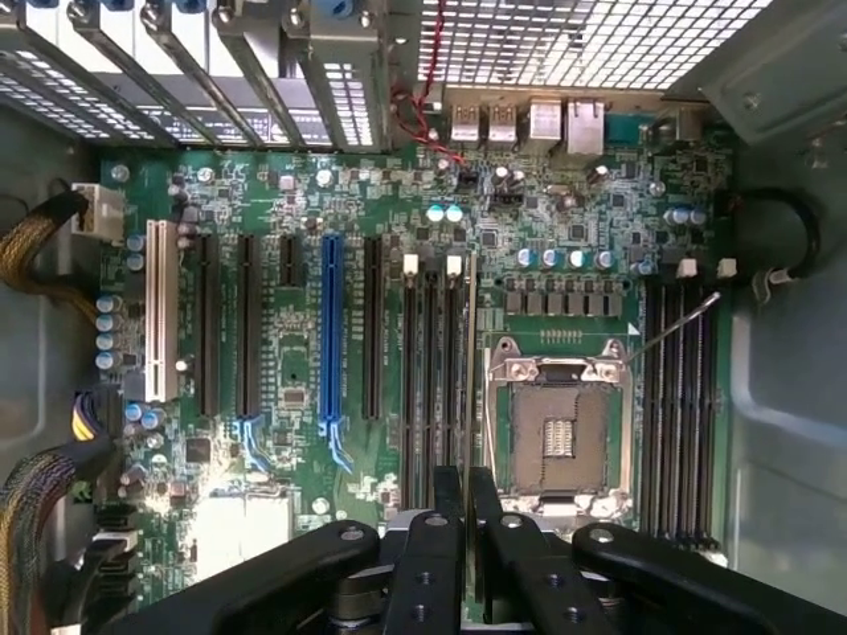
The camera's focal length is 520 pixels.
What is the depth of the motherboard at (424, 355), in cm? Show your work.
Physical size ≈ 31.9 cm
Endpoints: (102, 379), (725, 333)
Size in pixels = sqrt((725 - 102)^2 + (379 - 333)^2) = 625 px
Depth = focal length * physical size / size in pixels = 520 * 31.9 / 625 = 26.5 cm
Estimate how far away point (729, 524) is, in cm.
26.8
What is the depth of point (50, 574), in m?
0.226
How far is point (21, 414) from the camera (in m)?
0.216
